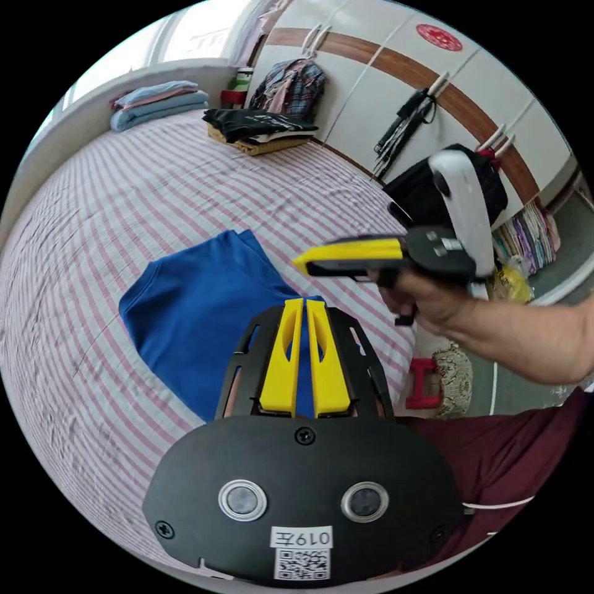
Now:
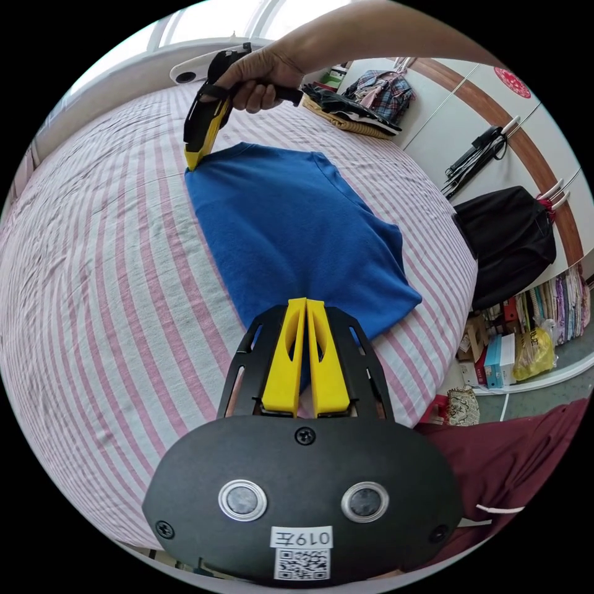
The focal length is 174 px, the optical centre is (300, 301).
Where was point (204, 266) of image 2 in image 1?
[185, 409]
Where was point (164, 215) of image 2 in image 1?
[131, 373]
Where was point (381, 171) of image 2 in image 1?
[302, 202]
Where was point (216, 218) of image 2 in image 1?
[171, 371]
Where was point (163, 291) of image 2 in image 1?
[169, 433]
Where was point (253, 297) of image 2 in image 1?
hidden
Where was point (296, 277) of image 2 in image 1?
hidden
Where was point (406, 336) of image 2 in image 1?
hidden
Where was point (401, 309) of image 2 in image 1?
hidden
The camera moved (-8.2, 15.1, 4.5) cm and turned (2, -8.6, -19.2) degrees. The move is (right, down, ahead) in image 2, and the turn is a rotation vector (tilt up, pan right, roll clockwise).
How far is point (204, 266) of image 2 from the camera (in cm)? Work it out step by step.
Same point in image 1: (185, 409)
Lens distortion: too large to triangulate
Depth ≈ 17.9 cm
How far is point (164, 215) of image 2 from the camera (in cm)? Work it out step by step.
Same point in image 1: (131, 373)
Lens distortion: too large to triangulate
Depth ≈ 17.8 cm
